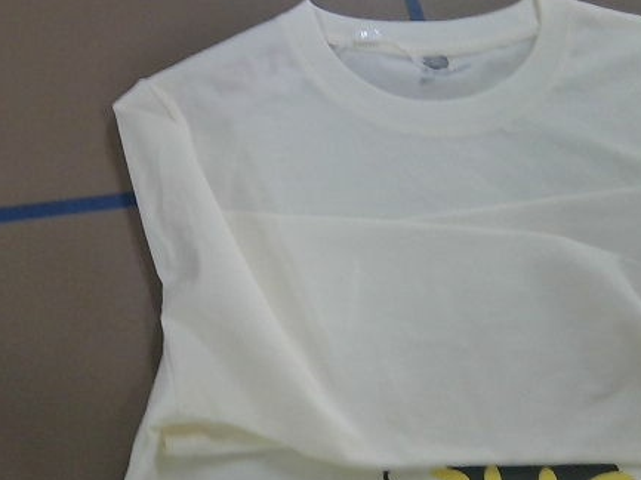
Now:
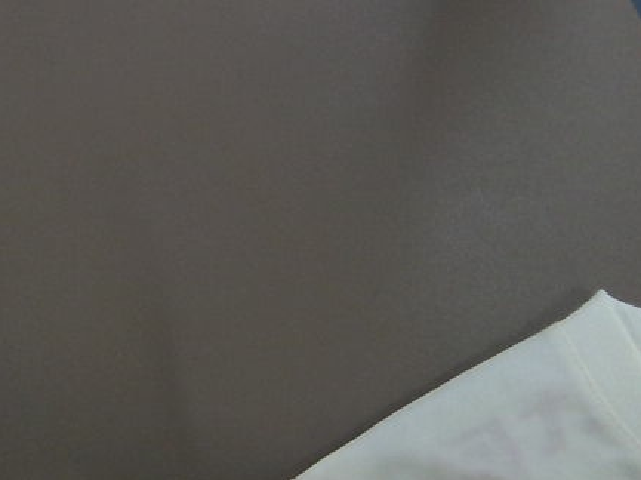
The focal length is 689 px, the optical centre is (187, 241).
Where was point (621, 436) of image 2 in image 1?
[304, 67]
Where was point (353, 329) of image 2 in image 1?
[178, 17]
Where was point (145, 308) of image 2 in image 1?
[65, 3]
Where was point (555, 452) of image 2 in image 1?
[272, 74]
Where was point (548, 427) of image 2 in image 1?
[270, 63]
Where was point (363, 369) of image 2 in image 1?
[182, 36]
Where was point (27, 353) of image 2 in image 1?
out of view
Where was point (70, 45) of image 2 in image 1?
out of view
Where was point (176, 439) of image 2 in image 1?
[80, 65]
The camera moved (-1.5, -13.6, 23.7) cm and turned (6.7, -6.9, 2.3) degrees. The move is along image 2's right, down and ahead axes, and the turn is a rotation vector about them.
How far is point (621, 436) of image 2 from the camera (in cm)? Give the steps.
Same point in image 1: (304, 67)
Lens distortion: small
Without the rotation = (304, 67) rotated by (-6.7, 6.9, -2.3) degrees = (382, 141)
Parallax in y = 141 - 436 = -295 px
Pixels from centre = 141 - 241 = -100 px
Depth = (focal length * move down - pixels from centre * move ahead) / parallax = (689 * (-13.6) - (-100) * 23.7) / (-295) = (-9370.4 - (-2370)) / (-295) = -7000.4 / (-295) = 23.7 cm
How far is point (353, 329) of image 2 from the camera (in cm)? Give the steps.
Same point in image 1: (178, 17)
Lens distortion: small
Without the rotation = (178, 17) rotated by (-6.7, 6.9, -2.3) degrees = (253, 101)
Parallax in y = 101 - 329 = -228 px
Pixels from centre = 101 - 241 = -140 px
Depth = (focal length * move down - pixels from centre * move ahead) / parallax = (689 * (-13.6) - (-140) * 23.7) / (-228) = (-9370.4 - (-3318)) / (-228) = -6052.4 / (-228) = 26.5 cm
